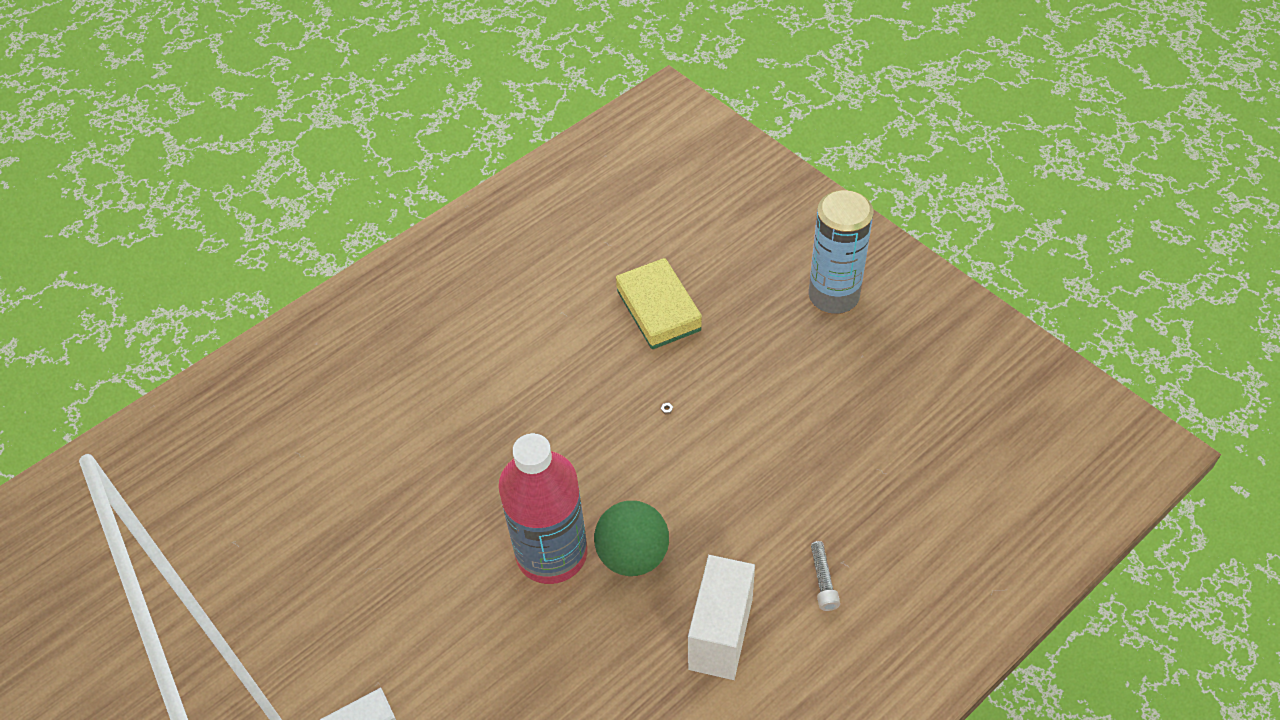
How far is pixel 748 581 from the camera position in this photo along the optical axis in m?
1.050

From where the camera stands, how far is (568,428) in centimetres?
123.0

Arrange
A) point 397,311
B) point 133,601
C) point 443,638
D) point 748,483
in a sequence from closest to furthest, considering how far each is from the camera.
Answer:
1. point 133,601
2. point 443,638
3. point 748,483
4. point 397,311

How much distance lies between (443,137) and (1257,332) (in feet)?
5.076

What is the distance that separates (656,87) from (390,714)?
2.656 feet

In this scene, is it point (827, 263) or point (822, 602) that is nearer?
point (822, 602)

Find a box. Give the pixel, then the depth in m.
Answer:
[720, 617], 1.032 m

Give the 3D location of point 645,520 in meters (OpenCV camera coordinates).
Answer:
(0.005, 0.139, 1.093)

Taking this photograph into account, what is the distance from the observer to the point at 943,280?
4.342ft

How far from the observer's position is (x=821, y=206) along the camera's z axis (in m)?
1.211

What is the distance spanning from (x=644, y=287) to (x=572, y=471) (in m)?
0.304

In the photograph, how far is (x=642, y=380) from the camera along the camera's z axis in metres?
1.261

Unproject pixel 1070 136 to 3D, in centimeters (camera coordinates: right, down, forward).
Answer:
(83.9, -43.6, 246.5)

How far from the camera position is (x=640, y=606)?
111.5 centimetres

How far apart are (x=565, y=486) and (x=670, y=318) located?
292mm

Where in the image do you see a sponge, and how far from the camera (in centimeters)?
(659, 303), 128.7 centimeters

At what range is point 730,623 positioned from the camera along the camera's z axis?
1029 mm

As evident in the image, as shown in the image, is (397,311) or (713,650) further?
(397,311)

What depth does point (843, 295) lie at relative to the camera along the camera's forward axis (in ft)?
4.177
